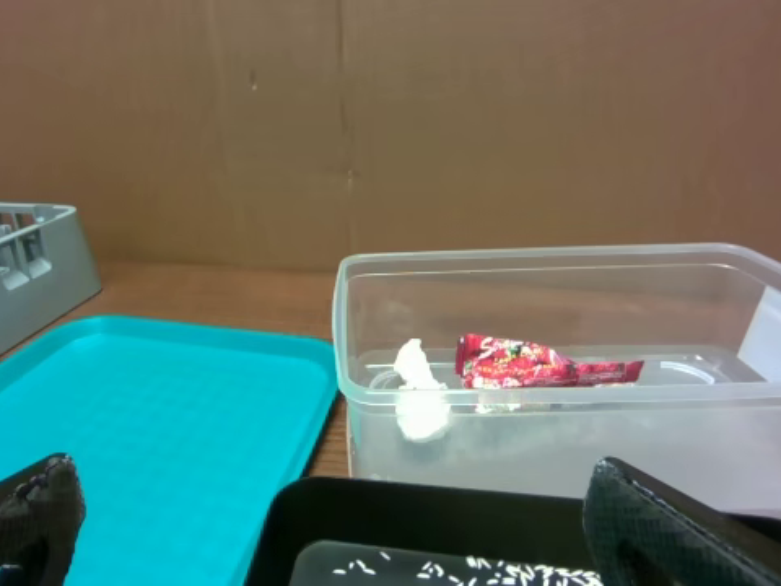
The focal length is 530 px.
What is the projected distance from the fingertips to the teal tray located at column 181, row 406 along the approach direction? Roughly is fine. Use a full sentence.
=> The teal tray located at column 181, row 406 lies ahead of the gripper tips, along the gripper axis, by 273 mm.
Relative to my gripper, is the teal tray located at column 181, row 406 on the left or the right? Use a full sentence.
=> Horizontally, the teal tray located at column 181, row 406 is offset from the gripper to the left.
